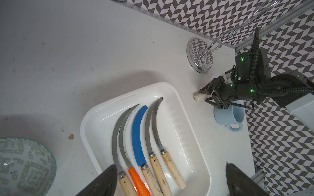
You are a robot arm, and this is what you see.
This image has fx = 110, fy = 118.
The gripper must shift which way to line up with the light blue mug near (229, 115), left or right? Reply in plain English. Right, I think.
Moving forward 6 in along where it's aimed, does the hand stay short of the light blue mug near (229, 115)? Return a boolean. true
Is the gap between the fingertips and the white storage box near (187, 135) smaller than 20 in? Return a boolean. true
